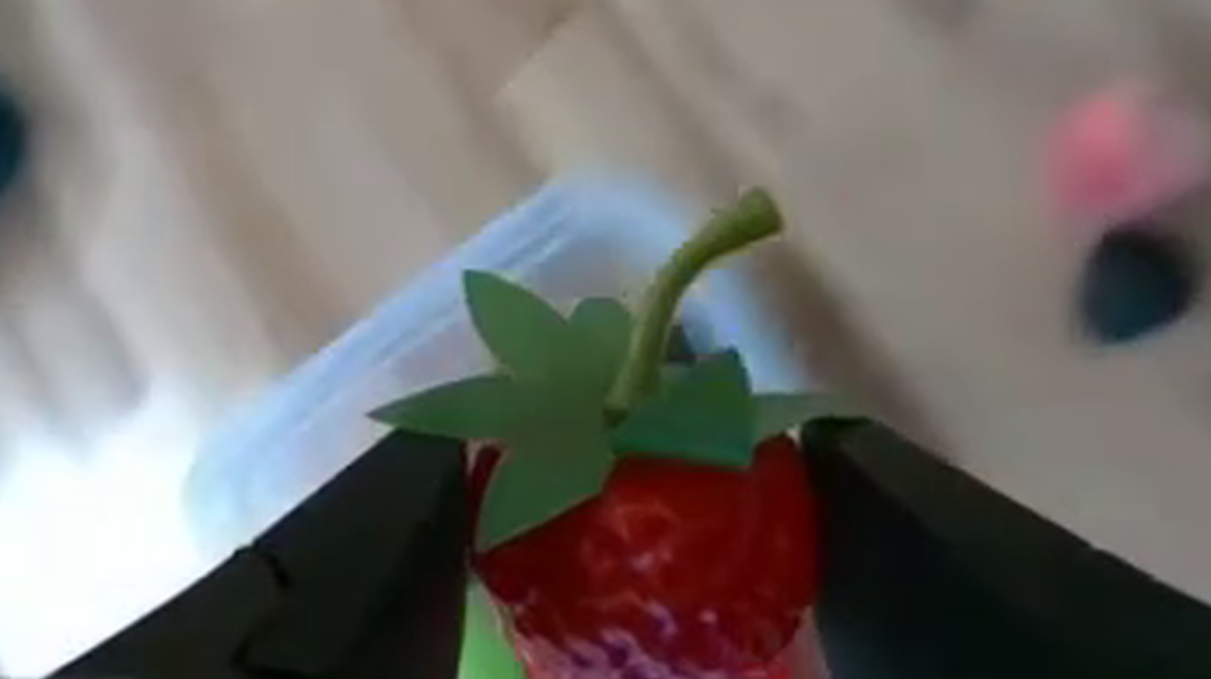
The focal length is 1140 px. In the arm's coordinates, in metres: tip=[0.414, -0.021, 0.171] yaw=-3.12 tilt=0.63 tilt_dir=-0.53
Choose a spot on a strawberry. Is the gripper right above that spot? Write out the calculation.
Strawberry: pixel (642, 572)
Spot straight below the gripper: (655, 462)
Gap right in the image ≈ 0.008 m
Gap up in the image ≈ -0.004 m
Image right, in the arm's axes = (cos(yaw), sin(yaw)) = (cos(-3.12), sin(-3.12)) = (-1.000, -0.022)
Image up, in the arm's axes = (-sin(yaw), cos(yaw)) = (0.022, -1.000)
Move = gap right × image right + gap up × image up = 0.008 × (-1.000, -0.022) + (-0.004) × (0.022, -1.000) = (-0.008, 0.004) m
Goal = tip + move = (0.414, -0.021) + (-0.008, 0.004) = (0.406, -0.017) m
Length of the move = √((-0.008)² + 0.004²) = 0.009 m
Lined up (within 0.02 m)? 0.009 < 0.02, so yes
